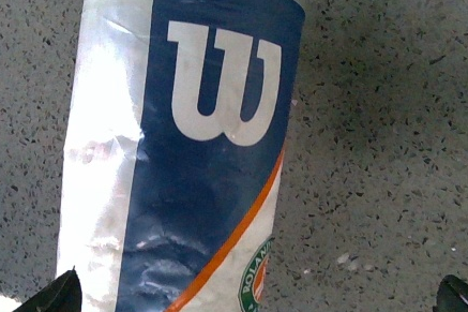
Relative to where the jaws point in the wrist view, the can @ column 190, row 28 is 50 millimeters up.
To bring the tool in line with the can, nudge it left.
The forward offset of the can from the gripper's fingertips along the tool axis is 43 millimeters.
